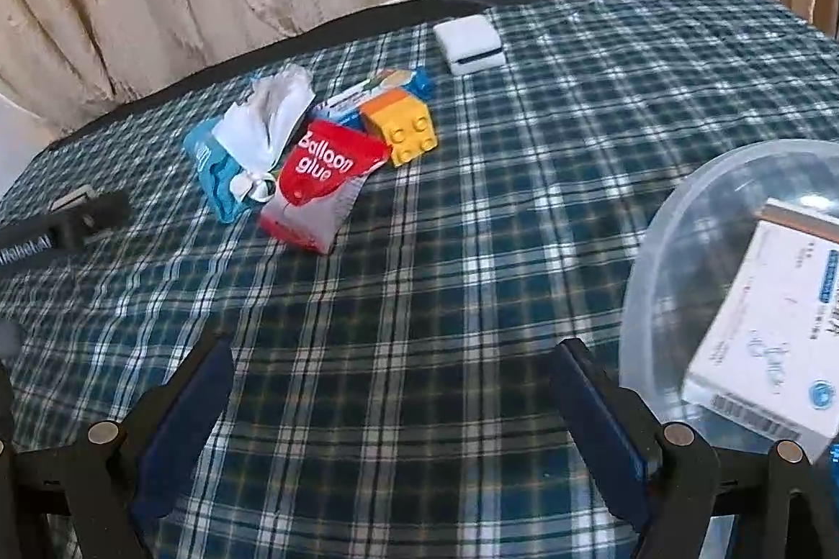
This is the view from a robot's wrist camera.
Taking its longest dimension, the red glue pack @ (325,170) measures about 7 cm.
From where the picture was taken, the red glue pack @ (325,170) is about 25 cm away.
